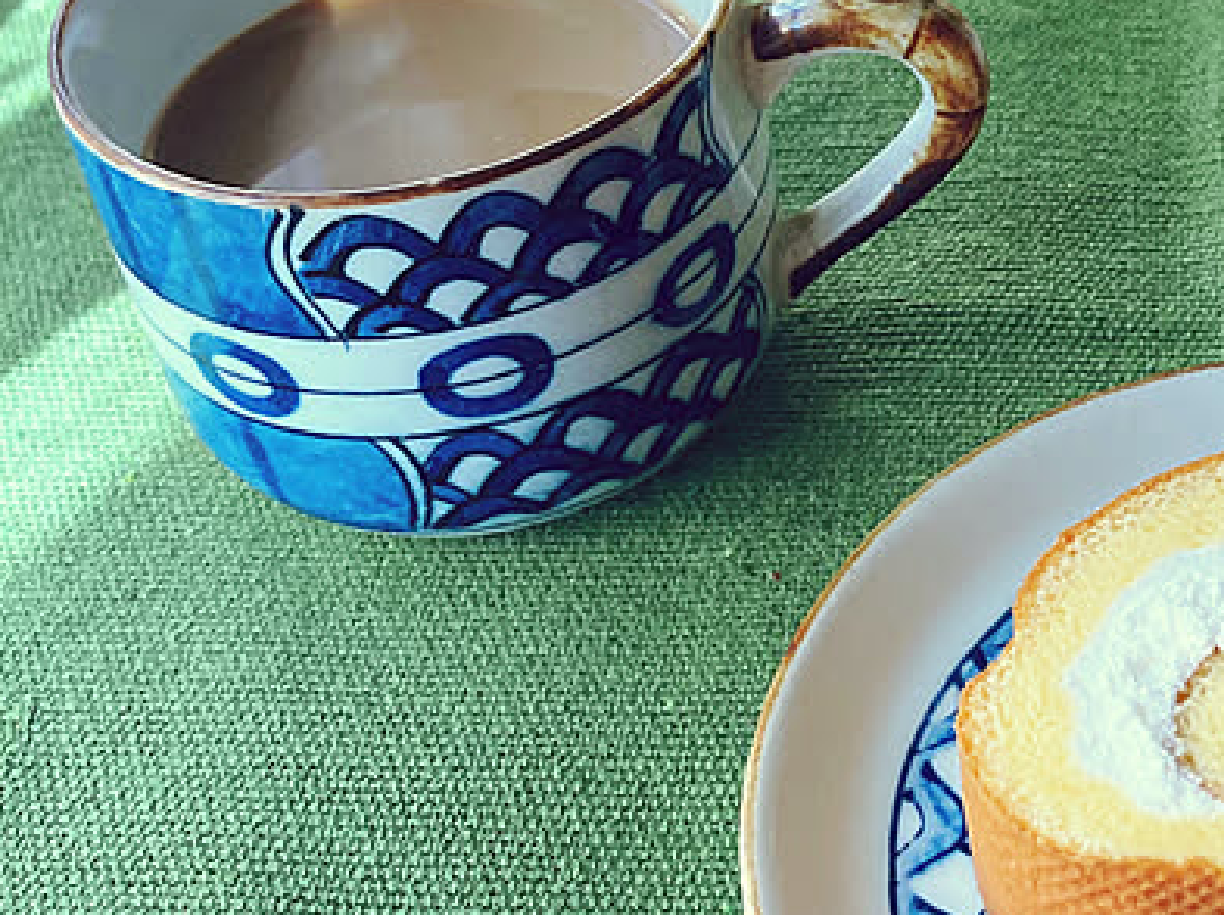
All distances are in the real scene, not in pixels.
How far would I have to move to get from pixel x=686, y=284 to pixel x=284, y=228 in a straight line? -> 57 millimetres
Can you tell how far the ceramic mug at x=481, y=259 is from the camera? -> 406 millimetres
Give me the depth of pixel x=686, y=284. -> 430 millimetres
